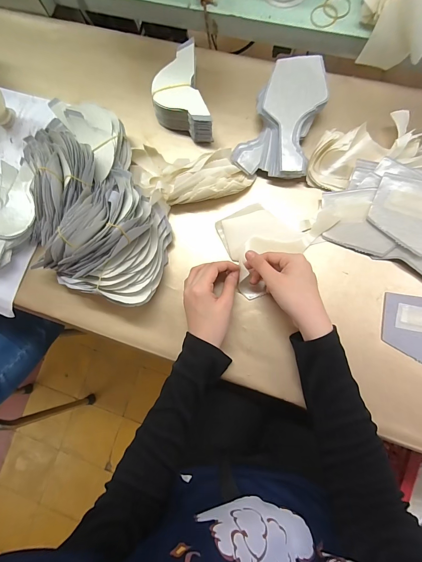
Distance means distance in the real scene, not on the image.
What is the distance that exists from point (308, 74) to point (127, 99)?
0.297 meters

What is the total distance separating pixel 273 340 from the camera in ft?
1.359

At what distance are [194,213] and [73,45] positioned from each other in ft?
1.310

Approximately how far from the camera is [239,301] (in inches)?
16.89

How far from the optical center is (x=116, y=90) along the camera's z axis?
1.646 ft

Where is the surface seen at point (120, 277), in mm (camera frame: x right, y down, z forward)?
(-128, -5, 407)

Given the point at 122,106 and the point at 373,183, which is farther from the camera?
the point at 122,106

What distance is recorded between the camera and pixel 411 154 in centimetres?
41.2

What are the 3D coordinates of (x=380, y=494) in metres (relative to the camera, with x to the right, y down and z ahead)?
(0.188, 0.237, 0.319)

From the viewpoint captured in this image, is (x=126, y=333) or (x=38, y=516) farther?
(x=38, y=516)

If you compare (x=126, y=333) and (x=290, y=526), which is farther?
(x=126, y=333)

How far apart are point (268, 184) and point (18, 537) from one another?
1443 mm

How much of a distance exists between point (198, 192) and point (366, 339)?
0.319 metres

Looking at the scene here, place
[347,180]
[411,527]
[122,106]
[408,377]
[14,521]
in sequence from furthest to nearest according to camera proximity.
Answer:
[14,521] → [122,106] → [347,180] → [408,377] → [411,527]

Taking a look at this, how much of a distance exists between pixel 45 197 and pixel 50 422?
101.2 centimetres

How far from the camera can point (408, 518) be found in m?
0.314

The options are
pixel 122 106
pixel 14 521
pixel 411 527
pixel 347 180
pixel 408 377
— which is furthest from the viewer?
pixel 14 521

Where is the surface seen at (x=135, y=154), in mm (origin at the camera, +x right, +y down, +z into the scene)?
(-121, -204, 464)

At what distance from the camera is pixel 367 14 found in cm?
43.2

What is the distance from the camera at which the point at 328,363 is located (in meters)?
0.343

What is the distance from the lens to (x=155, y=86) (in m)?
0.452

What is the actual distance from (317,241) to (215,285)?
0.166 meters

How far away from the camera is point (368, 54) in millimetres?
438
